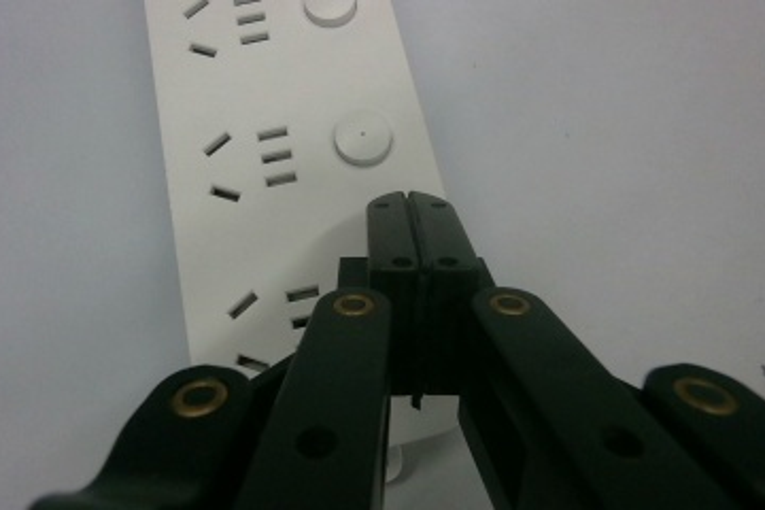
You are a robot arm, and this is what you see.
What translation vector, in centimetres, points from the camera to the round button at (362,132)? Axes: x forward, y left, z up.
12.1, 0.3, 3.2

Report x, y, z in centimetres for the white power strip, relative to the camera, with axes x forward, y left, z up.
12.3, 2.1, 3.3

